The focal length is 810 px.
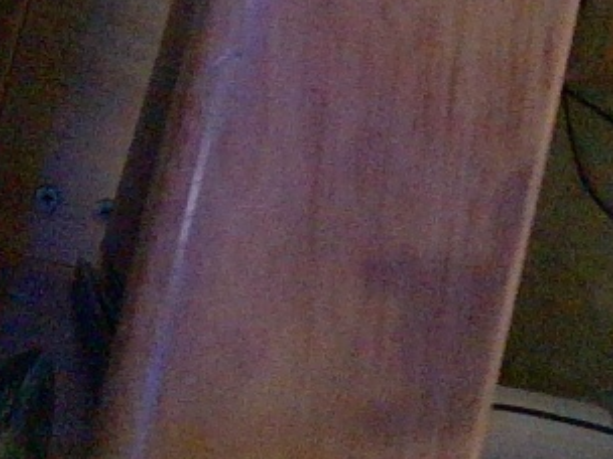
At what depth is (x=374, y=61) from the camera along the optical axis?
9.3 cm

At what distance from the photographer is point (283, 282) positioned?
92mm

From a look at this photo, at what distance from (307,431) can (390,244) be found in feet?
0.077

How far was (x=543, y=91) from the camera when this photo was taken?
9.8 centimetres

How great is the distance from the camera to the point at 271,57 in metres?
0.091

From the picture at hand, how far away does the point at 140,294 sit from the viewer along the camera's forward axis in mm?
92

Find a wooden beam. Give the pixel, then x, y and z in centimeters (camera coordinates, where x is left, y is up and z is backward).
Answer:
(343,186), at (-0.4, 0.5, -9.3)

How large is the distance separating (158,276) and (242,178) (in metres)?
0.015

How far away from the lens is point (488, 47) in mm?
96

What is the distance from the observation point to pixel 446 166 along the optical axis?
95 mm

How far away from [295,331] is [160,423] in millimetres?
18

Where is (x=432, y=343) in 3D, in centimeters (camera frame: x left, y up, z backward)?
(-1.5, -1.3, -9.6)

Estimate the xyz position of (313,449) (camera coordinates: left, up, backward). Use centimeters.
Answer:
(-0.1, -2.5, -9.3)

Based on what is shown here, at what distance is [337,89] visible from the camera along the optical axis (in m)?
0.092

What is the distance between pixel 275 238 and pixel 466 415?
0.032m
